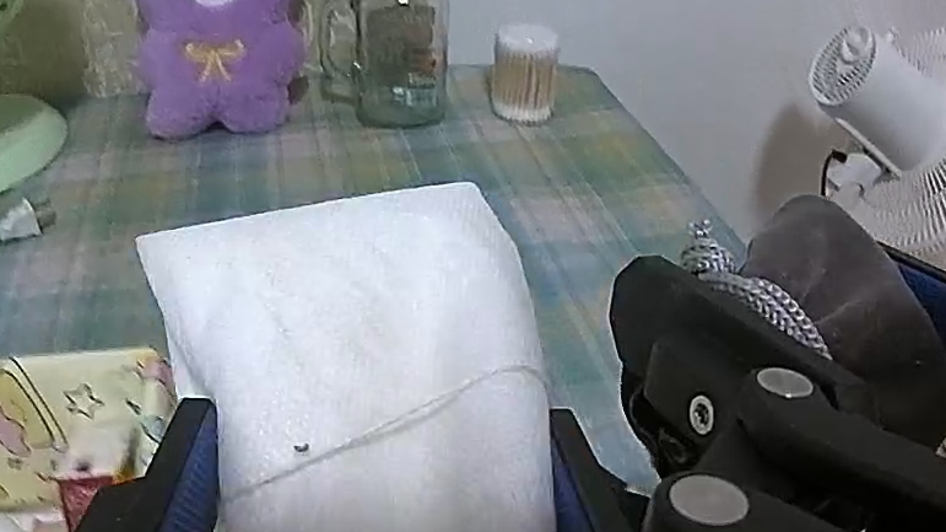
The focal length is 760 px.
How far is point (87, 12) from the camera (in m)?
0.646
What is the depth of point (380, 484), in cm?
10.8
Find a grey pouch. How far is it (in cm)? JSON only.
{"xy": [853, 297], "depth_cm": 11.1}
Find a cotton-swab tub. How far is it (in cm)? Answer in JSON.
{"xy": [524, 71], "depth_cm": 61.1}
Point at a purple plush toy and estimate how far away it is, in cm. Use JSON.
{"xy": [215, 5], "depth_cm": 56.6}
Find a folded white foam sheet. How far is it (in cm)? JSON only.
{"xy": [362, 385], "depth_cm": 11.7}
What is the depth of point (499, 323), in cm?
12.4
